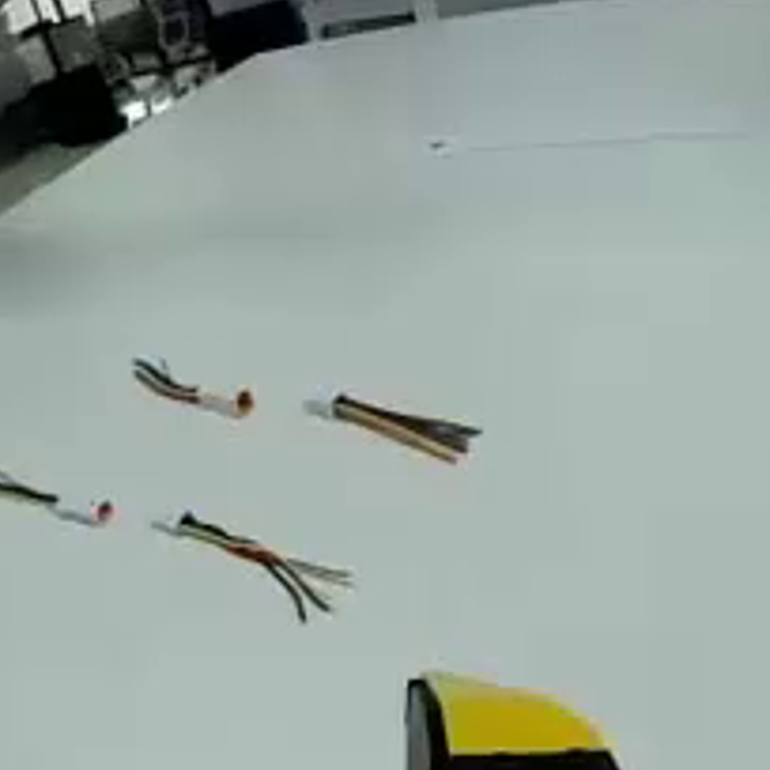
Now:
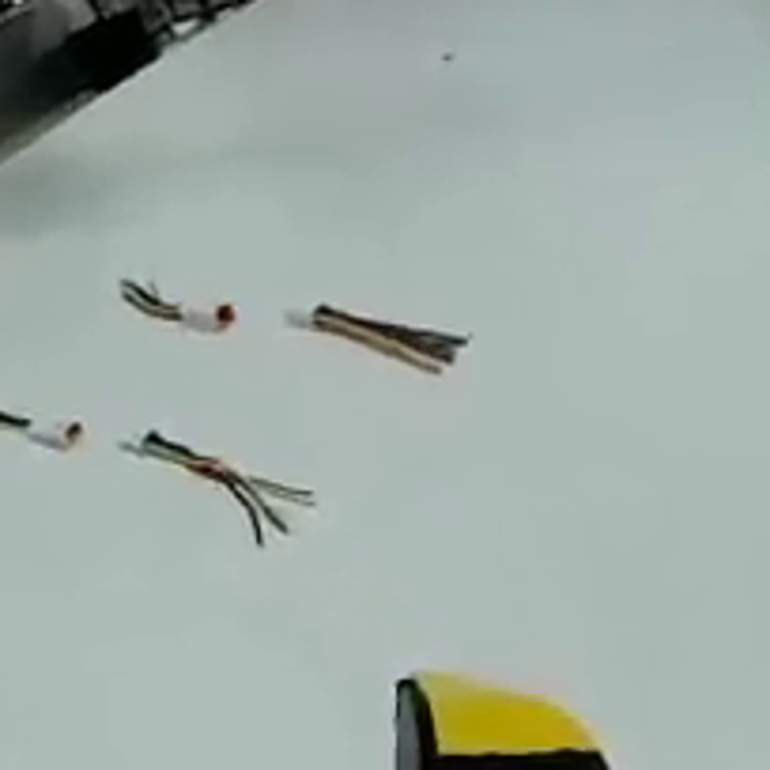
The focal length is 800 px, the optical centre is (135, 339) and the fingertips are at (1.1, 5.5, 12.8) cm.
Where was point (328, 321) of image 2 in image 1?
[347, 410]
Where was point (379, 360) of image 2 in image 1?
[397, 449]
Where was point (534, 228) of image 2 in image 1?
[531, 321]
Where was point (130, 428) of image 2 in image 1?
[162, 509]
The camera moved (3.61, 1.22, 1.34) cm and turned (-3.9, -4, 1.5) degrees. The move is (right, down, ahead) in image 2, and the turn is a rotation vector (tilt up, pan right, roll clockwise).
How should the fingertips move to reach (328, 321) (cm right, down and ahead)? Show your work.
Match in image 1: (347, 410)
Lens distortion: small
Without the rotation = (347, 410) rotated by (3.9, 4, -1.5) degrees = (408, 350)
Disparity in x = 408 - 328 = 80 px
Pixels from centre = 408 - 135 = 273 px
Depth = (focal length · move right - pixels from centre · move ahead) / disparity = (800 · 3.61 - 273 · 1.34) / 80 = (2888 - 365.82) / 80 = 2522.18 / 80 = 31.5 cm
Right of the camera = (x - centre x) · depth / focal length = (328 - 135) · 31.5 / 800 = 7.6 cm
Down from the camera = (y - centre y) · depth / focal length = (321 - 339) · 31.5 / 800 = -0.7 cm
From the fingertips = (right, down, depth) - fingertips = (7.6, -0.7, 31.5) - (1.1, 5.5, 12.8) = (6.5, -6.2, 18.7) cm
Would the fingertips close on that exact spot? no
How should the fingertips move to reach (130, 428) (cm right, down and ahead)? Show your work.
Match in image 1: (162, 509)
Lens distortion: small
Without the rotation = (162, 509) rotated by (3.9, 4, -1.5) degrees = (221, 452)
Disparity in x = 221 - 130 = 91 px
Pixels from centre = 221 - 135 = 86 px
Depth = (focal length · move right - pixels from centre · move ahead) / disparity = (800 · 3.61 - 86 · 1.34) / 91 = (2888 - 115.24) / 91 = 2772.76 / 91 = 30.5 cm
Right of the camera = (x - centre x) · depth / focal length = (130 - 135) · 30.5 / 800 = -0.2 cm
Down from the camera = (y - centre y) · depth / focal length = (428 - 339) · 30.5 / 800 = 3.4 cm
From the fingertips = (right, down, depth) - fingertips = (-0.2, 3.4, 30.5) - (1.1, 5.5, 12.8) = (-1.3, -2.1, 17.7) cm
Would the fingertips close on that exact spot? no
